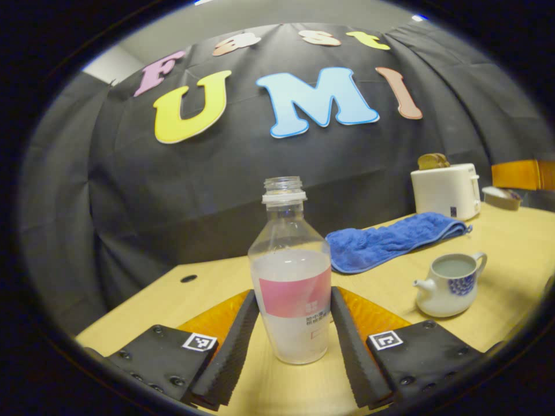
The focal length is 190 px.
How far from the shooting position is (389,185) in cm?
52.9

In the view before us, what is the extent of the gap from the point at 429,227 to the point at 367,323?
0.404 metres

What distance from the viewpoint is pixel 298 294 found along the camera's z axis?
0.336 ft

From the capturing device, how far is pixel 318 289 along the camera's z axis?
10.7 cm

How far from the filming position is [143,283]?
2.080 ft

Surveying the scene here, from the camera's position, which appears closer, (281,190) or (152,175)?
(281,190)

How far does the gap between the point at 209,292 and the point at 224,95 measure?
2.285 feet

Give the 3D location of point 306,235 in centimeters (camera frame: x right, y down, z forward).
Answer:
(1.8, 2.0, 11.4)

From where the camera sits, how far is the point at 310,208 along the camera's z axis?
1.823 feet

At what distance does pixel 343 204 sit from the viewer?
1.797ft

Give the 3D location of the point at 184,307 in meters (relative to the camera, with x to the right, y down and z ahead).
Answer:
(-0.205, 0.239, 0.307)

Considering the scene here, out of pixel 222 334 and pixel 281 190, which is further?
pixel 281 190

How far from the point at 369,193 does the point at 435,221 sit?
24.5 centimetres

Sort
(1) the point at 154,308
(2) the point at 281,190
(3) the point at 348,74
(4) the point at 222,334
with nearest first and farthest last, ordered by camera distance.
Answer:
(4) the point at 222,334, (2) the point at 281,190, (1) the point at 154,308, (3) the point at 348,74

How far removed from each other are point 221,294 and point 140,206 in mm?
533

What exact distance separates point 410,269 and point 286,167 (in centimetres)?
45.0

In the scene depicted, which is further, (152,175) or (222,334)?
(152,175)

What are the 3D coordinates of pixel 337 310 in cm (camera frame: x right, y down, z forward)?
(4.0, 8.0, 10.3)

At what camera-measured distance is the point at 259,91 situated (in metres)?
0.521

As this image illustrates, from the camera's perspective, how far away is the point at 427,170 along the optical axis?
399 mm

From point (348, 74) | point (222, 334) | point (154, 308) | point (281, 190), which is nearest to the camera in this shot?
point (222, 334)

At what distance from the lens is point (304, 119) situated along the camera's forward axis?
0.523 meters

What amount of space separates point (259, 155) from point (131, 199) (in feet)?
1.873
